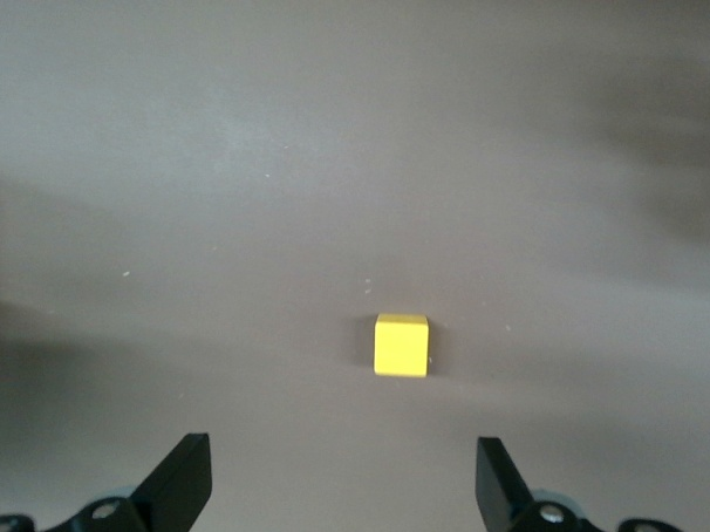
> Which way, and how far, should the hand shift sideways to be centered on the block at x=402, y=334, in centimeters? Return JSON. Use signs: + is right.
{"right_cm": 3.6}
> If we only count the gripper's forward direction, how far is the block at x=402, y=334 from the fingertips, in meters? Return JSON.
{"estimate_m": 0.260}
